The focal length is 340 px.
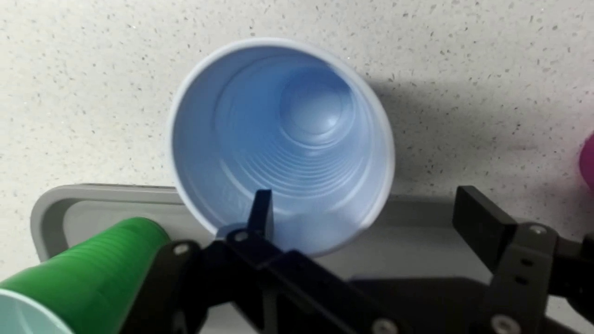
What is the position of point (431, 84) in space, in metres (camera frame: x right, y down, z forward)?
(0.087, -0.052, 0.225)

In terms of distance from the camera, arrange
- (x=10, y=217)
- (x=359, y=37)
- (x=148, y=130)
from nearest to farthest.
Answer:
(x=359, y=37) → (x=148, y=130) → (x=10, y=217)

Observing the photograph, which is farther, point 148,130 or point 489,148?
point 148,130

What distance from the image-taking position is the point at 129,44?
0.252 m

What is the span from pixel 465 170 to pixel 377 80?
3.52 inches

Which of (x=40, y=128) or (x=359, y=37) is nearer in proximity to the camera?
(x=359, y=37)

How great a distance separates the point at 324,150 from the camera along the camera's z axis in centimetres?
22.5

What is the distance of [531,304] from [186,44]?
0.803 ft

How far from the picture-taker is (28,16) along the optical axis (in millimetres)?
258

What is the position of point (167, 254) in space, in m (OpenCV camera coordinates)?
(-0.040, 0.028, 0.103)

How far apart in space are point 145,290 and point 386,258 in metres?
0.218

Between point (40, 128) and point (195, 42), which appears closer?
point (195, 42)

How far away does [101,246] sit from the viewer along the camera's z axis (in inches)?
9.79

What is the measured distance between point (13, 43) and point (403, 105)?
12.01 inches

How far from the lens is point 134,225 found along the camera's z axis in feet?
0.936

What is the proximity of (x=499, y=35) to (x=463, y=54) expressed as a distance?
0.072ft

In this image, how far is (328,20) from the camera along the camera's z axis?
8.76 inches

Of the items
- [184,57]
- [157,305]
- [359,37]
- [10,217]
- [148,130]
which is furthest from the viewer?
[10,217]

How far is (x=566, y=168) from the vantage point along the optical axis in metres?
0.227

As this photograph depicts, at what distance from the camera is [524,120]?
22.2 cm

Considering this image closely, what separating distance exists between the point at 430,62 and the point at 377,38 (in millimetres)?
38

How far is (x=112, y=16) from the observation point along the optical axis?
24.7cm

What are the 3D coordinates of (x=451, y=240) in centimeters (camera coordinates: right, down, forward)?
(11.4, 5.9, 25.7)
